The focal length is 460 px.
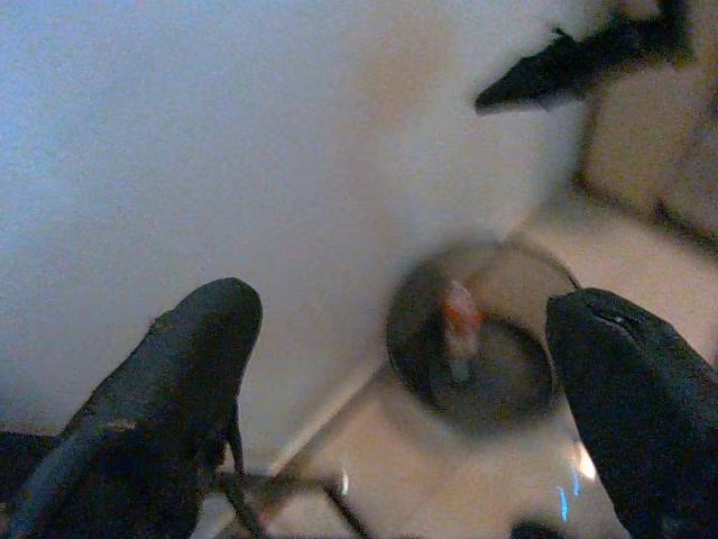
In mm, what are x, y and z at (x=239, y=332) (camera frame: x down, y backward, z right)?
(13, -90, -24)

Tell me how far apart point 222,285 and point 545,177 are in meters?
0.90

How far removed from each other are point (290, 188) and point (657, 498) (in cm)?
37.0

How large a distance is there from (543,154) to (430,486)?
24.58 inches

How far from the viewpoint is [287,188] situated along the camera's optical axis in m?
0.40

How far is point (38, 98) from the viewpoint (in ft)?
0.76

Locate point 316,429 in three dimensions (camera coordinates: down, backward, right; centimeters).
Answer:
(29.3, -83.2, -8.3)

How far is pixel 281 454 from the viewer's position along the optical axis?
77.8 cm

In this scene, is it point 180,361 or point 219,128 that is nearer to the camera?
point 180,361

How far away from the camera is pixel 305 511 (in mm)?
776

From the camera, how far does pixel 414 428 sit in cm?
81.9

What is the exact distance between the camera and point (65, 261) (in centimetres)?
29.2

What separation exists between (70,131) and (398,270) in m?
0.47

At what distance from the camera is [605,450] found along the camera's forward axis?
0.08 metres

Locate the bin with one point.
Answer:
(406, 336)

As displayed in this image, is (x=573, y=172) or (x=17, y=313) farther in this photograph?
(x=573, y=172)

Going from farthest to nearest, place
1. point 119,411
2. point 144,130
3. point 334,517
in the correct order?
1. point 334,517
2. point 144,130
3. point 119,411

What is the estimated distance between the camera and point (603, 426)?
0.08 m
